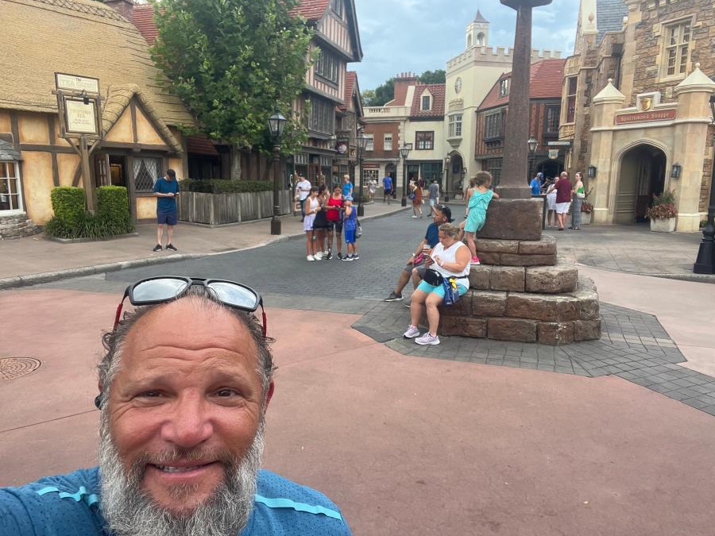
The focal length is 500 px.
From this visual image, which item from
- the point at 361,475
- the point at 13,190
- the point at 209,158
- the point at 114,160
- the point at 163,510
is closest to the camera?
the point at 163,510

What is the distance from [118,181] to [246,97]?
5141 millimetres

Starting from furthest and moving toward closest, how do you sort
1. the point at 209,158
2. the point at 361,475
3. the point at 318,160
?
the point at 318,160, the point at 209,158, the point at 361,475

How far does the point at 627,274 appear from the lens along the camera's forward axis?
34.2ft

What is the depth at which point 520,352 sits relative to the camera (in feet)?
18.7

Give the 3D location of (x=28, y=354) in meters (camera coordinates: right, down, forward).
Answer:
(-3.54, 0.93, 5.40)

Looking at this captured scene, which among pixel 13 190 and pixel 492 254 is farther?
pixel 13 190

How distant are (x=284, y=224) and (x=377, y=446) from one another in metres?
16.0

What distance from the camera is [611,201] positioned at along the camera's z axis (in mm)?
20929

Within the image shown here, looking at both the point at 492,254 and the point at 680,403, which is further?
the point at 492,254

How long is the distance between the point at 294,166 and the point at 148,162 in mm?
9337

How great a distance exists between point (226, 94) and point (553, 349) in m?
14.7

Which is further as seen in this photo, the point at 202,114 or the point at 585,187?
the point at 585,187

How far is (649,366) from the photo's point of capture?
5272 millimetres

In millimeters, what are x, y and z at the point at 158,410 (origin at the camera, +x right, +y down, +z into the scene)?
(-483, 345, 1221)

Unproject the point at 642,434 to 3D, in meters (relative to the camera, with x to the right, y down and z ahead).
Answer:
(2.16, 1.27, 3.83)

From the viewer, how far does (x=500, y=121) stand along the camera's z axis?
3896cm

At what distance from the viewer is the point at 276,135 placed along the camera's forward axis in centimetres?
1584

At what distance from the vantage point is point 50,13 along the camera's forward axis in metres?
16.6

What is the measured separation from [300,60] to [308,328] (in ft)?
47.5

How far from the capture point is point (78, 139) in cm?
1413

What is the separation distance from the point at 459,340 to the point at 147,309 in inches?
205

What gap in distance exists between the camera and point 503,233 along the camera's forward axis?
6.57 metres
